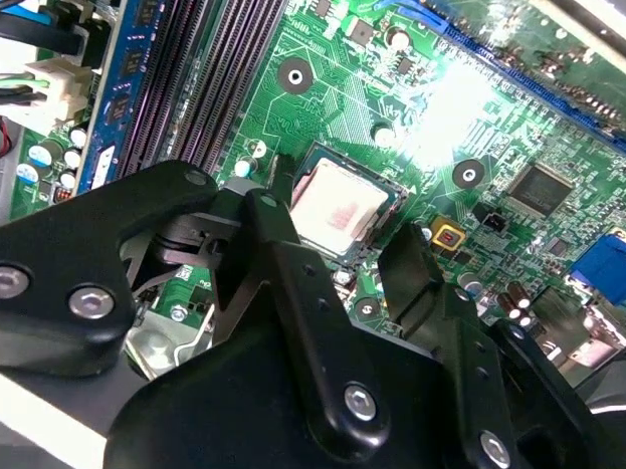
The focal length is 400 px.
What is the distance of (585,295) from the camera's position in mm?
178

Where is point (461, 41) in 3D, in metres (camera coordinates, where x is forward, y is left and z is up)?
(0.123, -0.046, 0.060)

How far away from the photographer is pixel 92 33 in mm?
113

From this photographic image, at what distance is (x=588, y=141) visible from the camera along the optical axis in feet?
0.480

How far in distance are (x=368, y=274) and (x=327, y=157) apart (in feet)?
0.189

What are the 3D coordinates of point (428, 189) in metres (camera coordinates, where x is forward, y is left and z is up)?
(0.157, -0.046, 0.018)

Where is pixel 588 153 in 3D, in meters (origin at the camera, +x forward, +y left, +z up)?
(0.149, -0.105, 0.031)

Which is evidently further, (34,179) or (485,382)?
(34,179)

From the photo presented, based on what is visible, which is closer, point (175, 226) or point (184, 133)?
point (175, 226)

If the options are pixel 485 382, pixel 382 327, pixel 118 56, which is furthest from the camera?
pixel 382 327

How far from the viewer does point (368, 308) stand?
0.186 metres

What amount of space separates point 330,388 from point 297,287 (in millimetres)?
23

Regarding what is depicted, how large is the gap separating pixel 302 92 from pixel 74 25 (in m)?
0.070

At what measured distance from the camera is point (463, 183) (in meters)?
0.155

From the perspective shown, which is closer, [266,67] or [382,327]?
[266,67]

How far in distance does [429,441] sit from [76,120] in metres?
0.147

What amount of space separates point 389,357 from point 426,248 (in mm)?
65

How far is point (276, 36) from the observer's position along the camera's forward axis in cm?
13.1

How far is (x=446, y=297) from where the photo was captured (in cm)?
11.4

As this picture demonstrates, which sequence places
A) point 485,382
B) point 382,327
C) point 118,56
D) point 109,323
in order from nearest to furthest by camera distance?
point 109,323
point 485,382
point 118,56
point 382,327

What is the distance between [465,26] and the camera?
0.357 feet

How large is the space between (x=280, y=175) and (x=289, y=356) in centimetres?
7.8

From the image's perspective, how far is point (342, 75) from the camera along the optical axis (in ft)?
0.449
